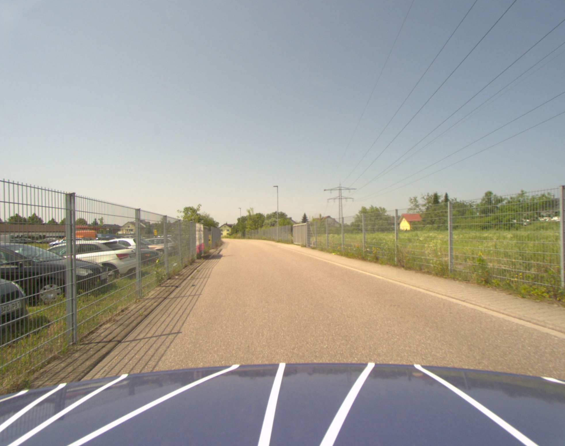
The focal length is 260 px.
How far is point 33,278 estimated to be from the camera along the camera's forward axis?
2.97m

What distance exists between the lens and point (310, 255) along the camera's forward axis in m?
15.7

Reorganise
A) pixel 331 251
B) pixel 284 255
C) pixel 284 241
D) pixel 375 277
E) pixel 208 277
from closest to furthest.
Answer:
1. pixel 375 277
2. pixel 208 277
3. pixel 331 251
4. pixel 284 255
5. pixel 284 241

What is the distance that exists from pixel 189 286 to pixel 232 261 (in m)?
6.21

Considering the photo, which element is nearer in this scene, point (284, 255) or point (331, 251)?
point (331, 251)

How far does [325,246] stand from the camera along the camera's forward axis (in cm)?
1718

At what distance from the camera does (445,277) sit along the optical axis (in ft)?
23.4

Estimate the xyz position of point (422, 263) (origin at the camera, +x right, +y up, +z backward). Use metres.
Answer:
(4.68, -1.34, -8.72)

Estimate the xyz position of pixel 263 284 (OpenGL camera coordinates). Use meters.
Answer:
(-0.57, -1.89, -7.94)

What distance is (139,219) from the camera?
622 centimetres

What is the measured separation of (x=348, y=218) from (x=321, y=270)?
171 inches

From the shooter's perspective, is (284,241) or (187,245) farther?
(284,241)

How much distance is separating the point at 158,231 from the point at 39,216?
15.1 feet

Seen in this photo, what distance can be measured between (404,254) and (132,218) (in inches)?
326

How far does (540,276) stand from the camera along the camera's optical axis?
510cm

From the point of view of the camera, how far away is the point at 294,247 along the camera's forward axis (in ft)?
75.6

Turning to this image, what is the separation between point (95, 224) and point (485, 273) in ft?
28.9

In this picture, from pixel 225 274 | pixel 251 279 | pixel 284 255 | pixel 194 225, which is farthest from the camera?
pixel 284 255

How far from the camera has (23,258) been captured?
2860 mm

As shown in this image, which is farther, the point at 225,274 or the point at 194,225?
the point at 194,225

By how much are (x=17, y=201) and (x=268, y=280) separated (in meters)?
6.72

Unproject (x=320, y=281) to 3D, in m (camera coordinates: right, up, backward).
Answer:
(1.17, -1.82, -8.05)

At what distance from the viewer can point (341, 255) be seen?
14198 millimetres
